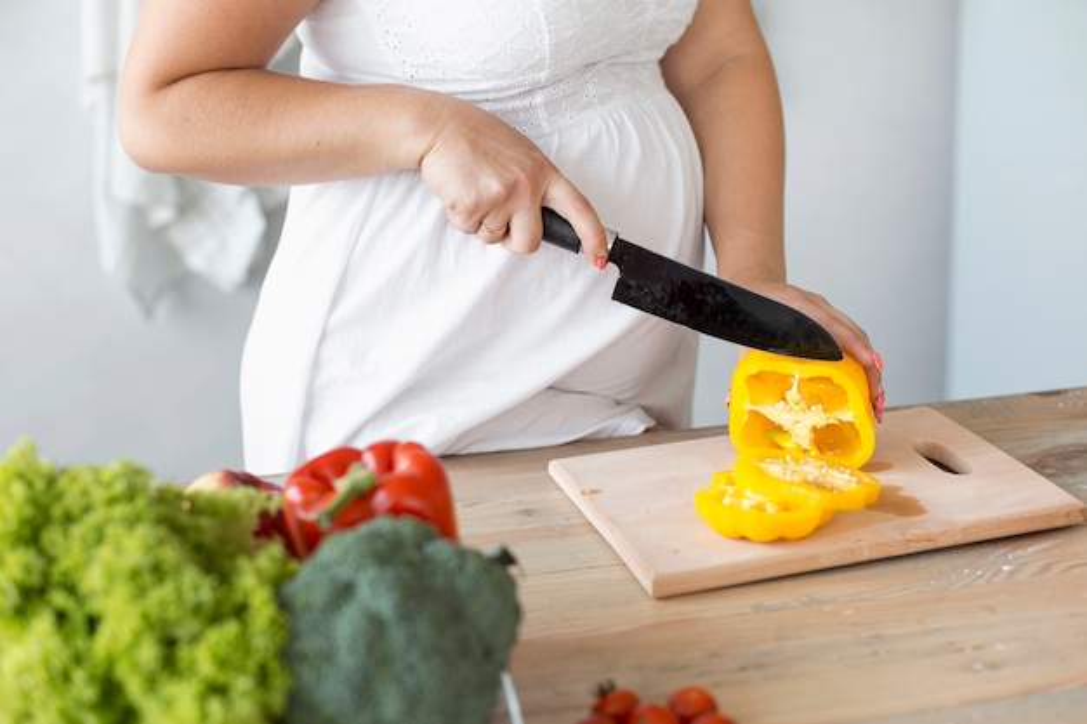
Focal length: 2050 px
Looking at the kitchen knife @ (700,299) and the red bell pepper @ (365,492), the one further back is the kitchen knife.
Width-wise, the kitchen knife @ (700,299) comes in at 4.0cm.
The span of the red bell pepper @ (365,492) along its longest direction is 9.3cm.
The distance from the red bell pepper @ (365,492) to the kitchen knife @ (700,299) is 40.3cm.
